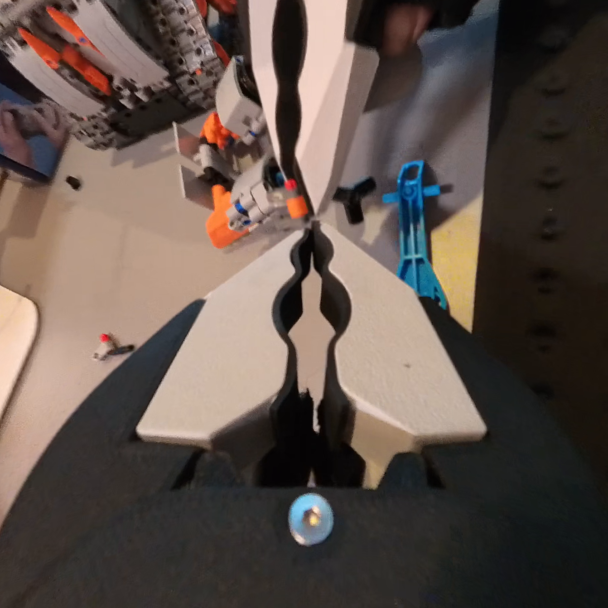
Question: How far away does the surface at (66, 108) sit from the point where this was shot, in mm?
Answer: 256 mm.

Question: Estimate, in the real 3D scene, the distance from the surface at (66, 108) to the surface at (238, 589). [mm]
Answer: 319 mm.

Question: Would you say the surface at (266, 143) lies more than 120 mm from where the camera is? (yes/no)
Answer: Yes.

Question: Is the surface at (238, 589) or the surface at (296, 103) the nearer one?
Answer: The surface at (238, 589).

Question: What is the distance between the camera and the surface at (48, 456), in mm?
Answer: 65 mm.

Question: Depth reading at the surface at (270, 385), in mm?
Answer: 75 mm.

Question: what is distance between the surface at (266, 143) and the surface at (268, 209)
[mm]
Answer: 91 mm.

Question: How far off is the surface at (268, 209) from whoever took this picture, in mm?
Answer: 179 mm.

